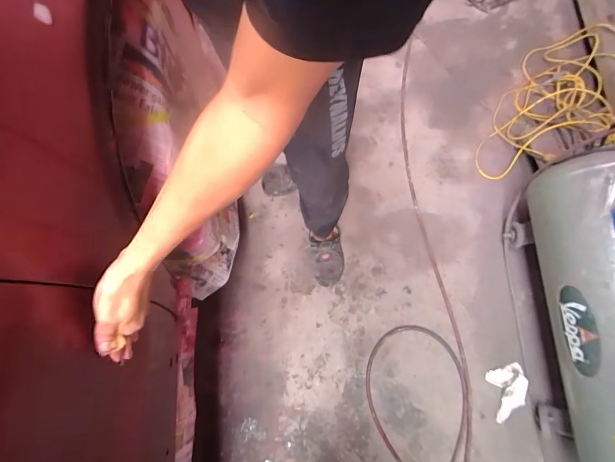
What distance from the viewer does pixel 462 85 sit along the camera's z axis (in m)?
1.411

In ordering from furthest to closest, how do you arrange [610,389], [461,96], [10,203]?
[461,96]
[610,389]
[10,203]

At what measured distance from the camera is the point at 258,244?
1.216 metres

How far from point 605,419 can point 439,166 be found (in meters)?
0.886

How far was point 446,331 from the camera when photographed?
1.116 metres

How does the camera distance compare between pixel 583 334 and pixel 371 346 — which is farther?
pixel 371 346

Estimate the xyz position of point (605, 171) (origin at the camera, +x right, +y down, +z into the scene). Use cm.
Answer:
(72.4, -14.3, 80.8)

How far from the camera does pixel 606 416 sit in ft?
2.539

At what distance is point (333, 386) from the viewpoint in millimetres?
1085

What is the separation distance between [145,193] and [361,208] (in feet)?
2.729

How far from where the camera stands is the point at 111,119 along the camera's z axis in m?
0.468

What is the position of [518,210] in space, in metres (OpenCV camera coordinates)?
(0.732, -0.071, 1.153)

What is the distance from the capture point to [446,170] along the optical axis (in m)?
1.291

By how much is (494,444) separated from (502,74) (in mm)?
1370

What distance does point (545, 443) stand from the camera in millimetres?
1008

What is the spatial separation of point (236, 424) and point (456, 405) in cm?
70.0

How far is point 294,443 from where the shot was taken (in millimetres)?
1048

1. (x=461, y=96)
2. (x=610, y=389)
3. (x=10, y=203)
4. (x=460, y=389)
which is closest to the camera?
(x=10, y=203)

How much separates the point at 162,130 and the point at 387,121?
3.094 ft

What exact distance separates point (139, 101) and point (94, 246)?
29.0 centimetres

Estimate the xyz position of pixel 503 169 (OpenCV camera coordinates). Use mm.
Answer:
(725, -226, 1228)

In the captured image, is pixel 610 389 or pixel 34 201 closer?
pixel 34 201

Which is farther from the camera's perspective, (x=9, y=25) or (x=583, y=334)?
(x=583, y=334)
